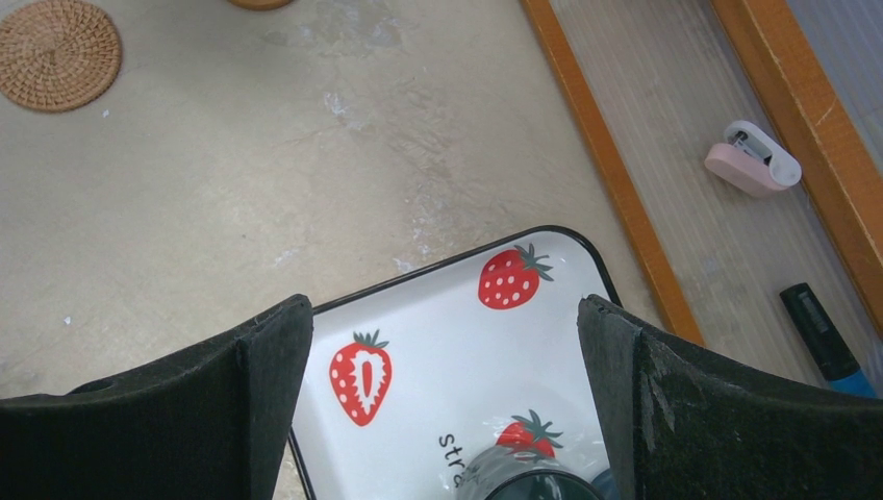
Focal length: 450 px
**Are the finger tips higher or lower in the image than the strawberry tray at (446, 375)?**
higher

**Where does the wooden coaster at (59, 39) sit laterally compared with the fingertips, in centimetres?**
left 31.4 cm

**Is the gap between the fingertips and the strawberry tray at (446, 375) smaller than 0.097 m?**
nope

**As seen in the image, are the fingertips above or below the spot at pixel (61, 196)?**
below

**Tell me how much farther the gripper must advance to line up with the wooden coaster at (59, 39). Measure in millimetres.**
283 mm

